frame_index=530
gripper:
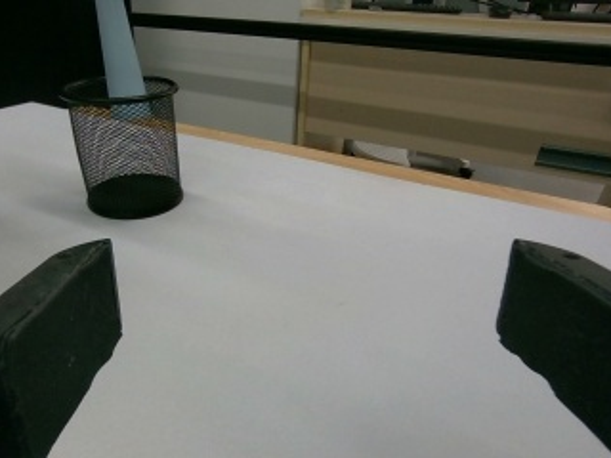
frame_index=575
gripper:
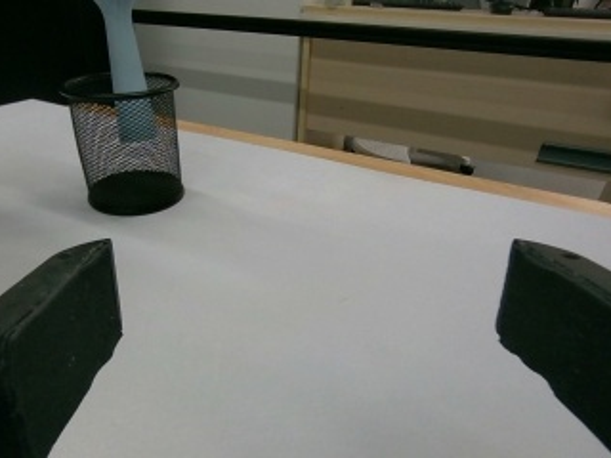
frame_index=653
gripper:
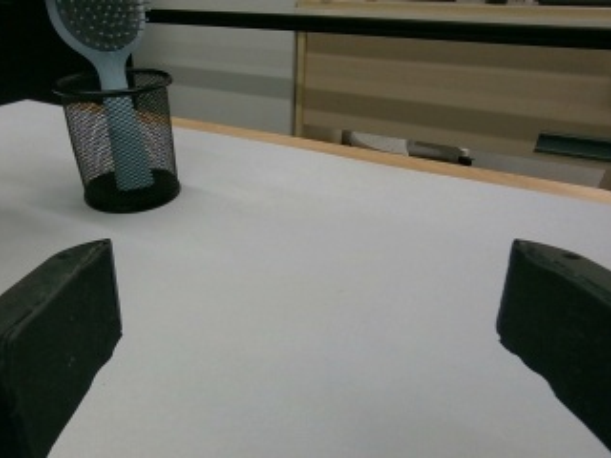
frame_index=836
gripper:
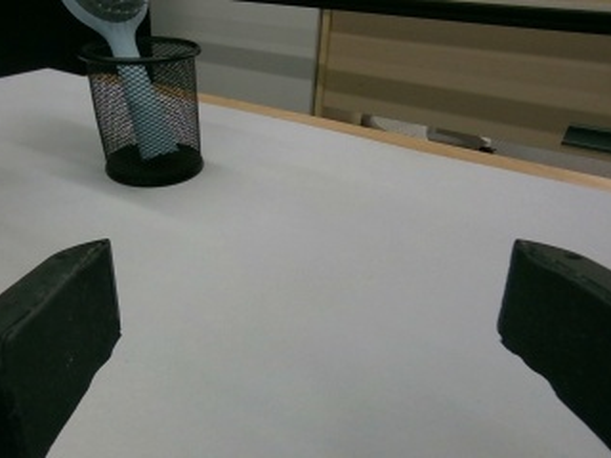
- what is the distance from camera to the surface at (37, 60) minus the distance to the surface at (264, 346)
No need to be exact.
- 0.80m
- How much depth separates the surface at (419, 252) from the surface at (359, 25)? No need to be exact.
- 1.10m
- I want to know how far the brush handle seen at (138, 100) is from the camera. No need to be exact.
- 0.29m
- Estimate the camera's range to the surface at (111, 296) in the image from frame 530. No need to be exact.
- 0.08m
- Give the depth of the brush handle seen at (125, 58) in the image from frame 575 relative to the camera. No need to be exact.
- 0.32m
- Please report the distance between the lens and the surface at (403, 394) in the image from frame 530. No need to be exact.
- 0.20m
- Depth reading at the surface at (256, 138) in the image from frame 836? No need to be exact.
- 0.43m
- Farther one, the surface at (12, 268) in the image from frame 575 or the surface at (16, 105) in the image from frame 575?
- the surface at (16, 105) in the image from frame 575
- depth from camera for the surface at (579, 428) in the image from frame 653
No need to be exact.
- 0.19m
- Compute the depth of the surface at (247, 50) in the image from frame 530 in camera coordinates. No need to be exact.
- 1.52m
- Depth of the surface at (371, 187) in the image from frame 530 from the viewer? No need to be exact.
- 0.42m
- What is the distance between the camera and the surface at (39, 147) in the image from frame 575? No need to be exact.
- 0.44m
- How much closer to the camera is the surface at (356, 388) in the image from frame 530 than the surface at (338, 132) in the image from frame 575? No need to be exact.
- 1.36m
